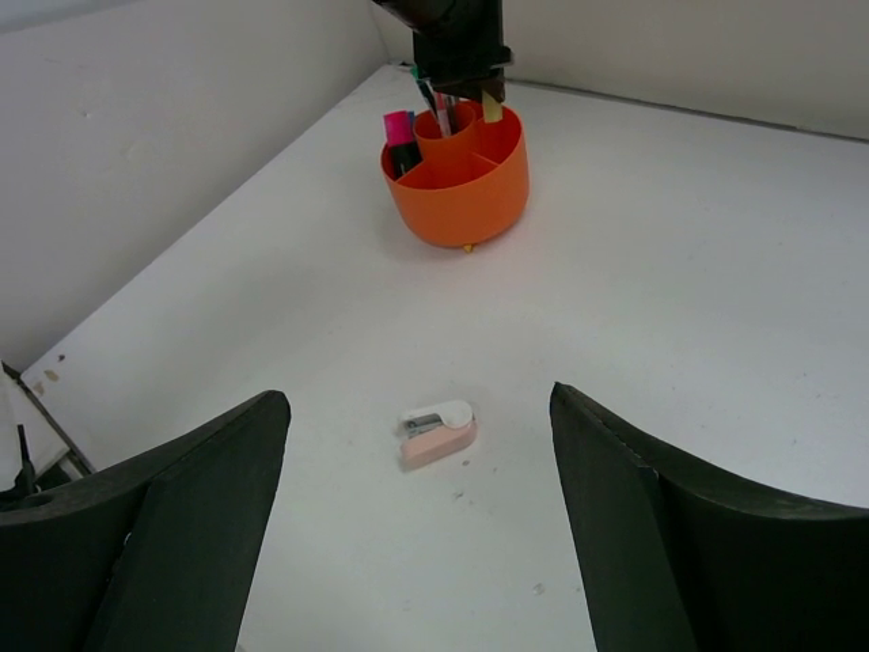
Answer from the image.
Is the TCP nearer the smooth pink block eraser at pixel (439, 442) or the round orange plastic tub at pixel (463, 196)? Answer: the smooth pink block eraser
